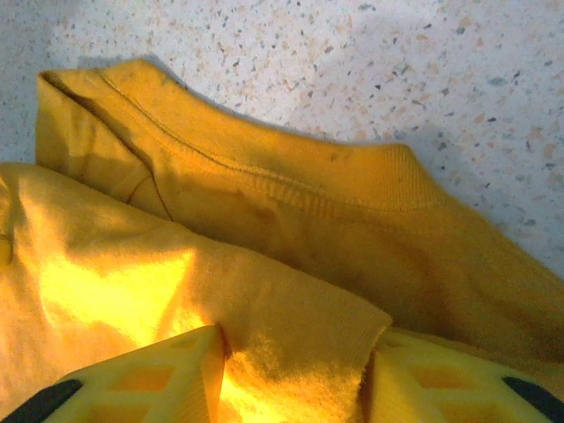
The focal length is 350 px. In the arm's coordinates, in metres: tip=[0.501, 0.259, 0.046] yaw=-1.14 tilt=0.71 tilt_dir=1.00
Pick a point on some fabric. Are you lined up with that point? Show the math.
Fabric: at (294, 241)
Going straight down, the gripper lands at: (288, 343)
Gap right in the picture ~ -0.007 m
Gap up in the picture ~ 0.028 m
Picture right, in the arm's axes = (cos(yaw), sin(yaw)) = (cos(-1.14), sin(-1.14)) = (0.418, -0.909)
Picture up, in the arm's axes = (-sin(yaw), cos(yaw)) = (0.909, 0.418)
Move = gap right * picture right + gap up * picture up = -0.007 * (0.418, -0.909) + 0.028 * (0.909, 0.418) = (0.023, 0.018) m
New position = tip + move = (0.501, 0.259) + (0.023, 0.018) = (0.524, 0.277) m
Length of the move = sqrt(0.023**2 + 0.018**2) = 0.029 m
Lined up (within 0.02 m)? 0.029 >= 0.02, so no
